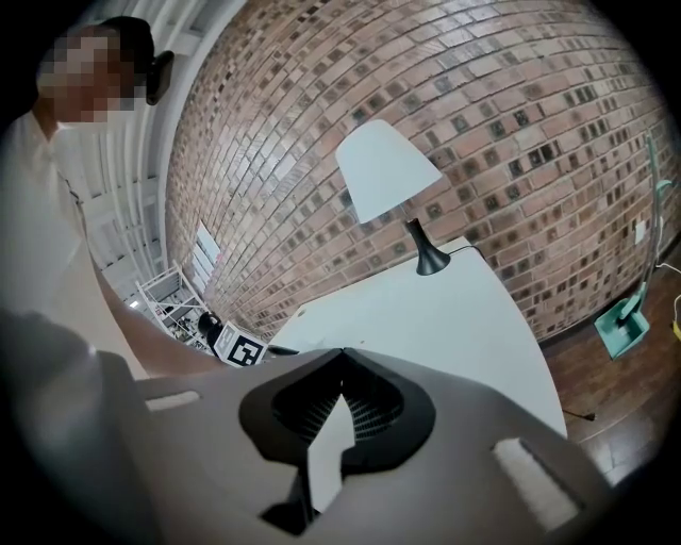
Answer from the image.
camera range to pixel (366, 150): 26.5 cm.
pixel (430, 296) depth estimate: 31.1 cm.
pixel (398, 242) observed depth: 52.0 cm.
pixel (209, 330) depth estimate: 99.3 cm.
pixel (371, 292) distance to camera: 49.7 cm.
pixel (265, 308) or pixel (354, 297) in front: Pixel (354, 297).
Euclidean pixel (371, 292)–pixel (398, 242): 19.1 cm.
